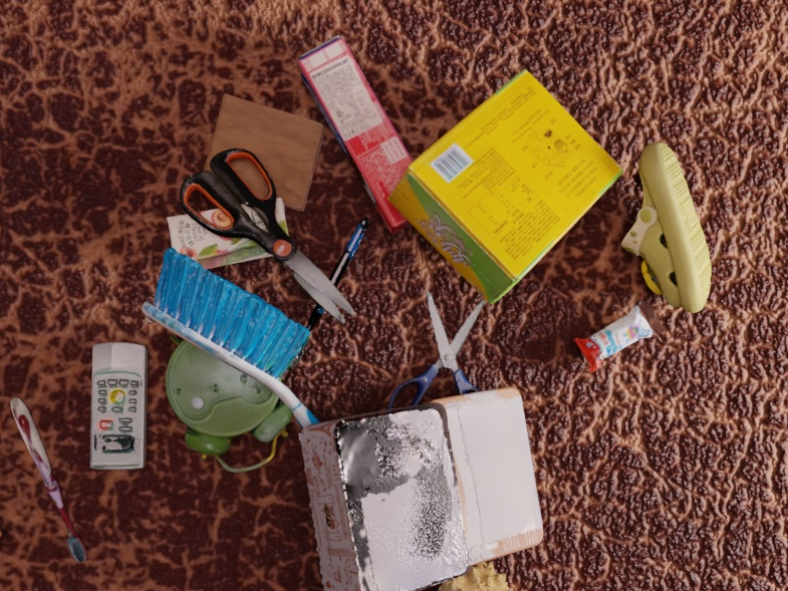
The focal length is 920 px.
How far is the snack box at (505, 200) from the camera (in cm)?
96.5
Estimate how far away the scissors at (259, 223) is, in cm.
95.0
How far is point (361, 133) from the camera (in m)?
0.966
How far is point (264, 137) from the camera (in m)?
0.992
